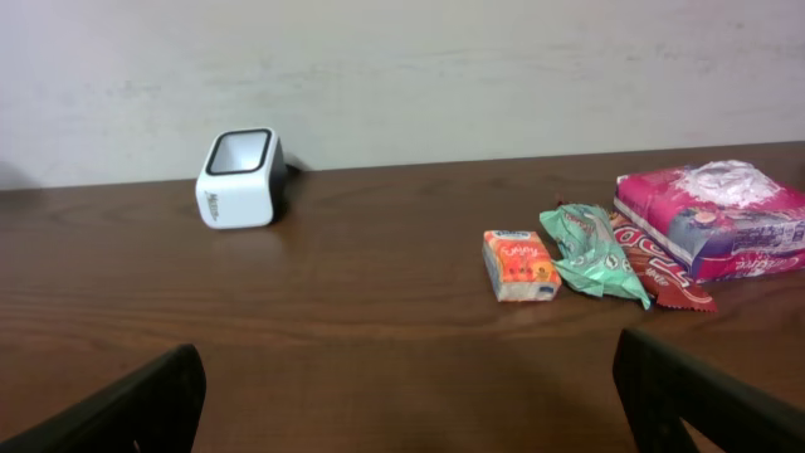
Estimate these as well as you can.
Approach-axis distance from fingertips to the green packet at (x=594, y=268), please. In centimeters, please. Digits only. 21.8
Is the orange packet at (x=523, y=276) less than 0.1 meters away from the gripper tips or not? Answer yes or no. No
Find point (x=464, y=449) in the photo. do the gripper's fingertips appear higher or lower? Higher
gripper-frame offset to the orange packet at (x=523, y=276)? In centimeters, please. 10.2 to the right; 10.8 down; 21.9 forward
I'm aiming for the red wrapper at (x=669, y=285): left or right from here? right
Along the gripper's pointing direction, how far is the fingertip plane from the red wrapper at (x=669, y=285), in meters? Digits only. 0.204
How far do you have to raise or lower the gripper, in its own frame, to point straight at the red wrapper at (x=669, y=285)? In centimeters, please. 10.7 down
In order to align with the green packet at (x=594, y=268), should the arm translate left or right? right
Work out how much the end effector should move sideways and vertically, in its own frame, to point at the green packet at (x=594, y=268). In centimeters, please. 15.9 to the right; 10.0 down
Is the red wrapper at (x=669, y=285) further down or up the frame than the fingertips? Up
